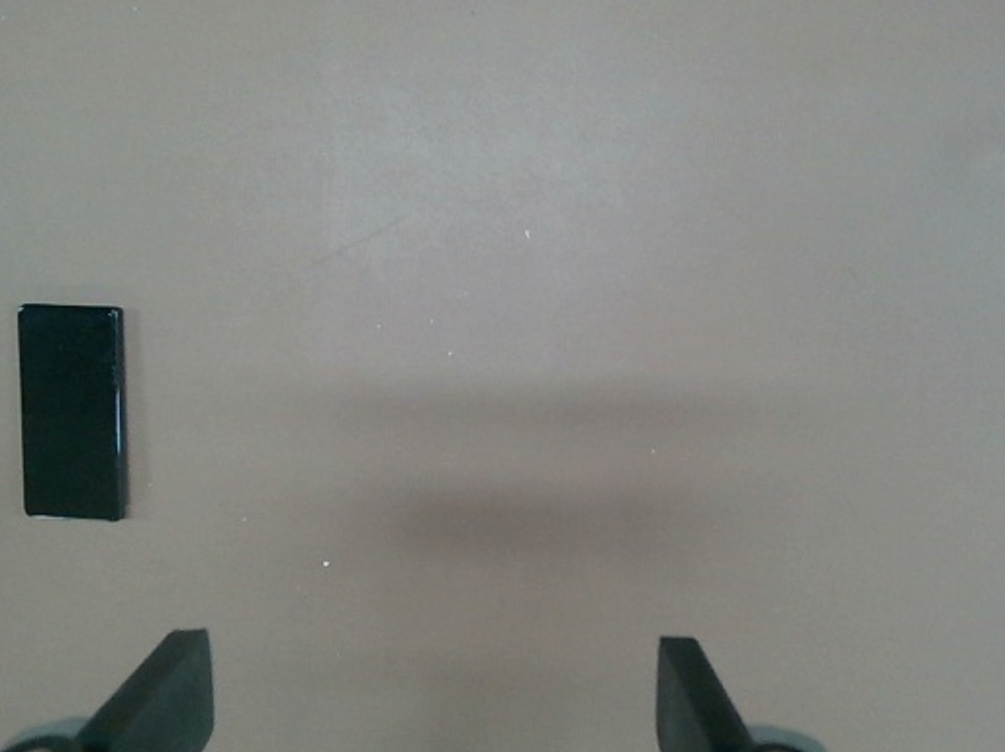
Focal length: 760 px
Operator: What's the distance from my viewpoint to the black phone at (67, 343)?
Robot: About 54.3 centimetres.
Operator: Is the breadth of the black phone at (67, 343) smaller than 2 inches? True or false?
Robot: false
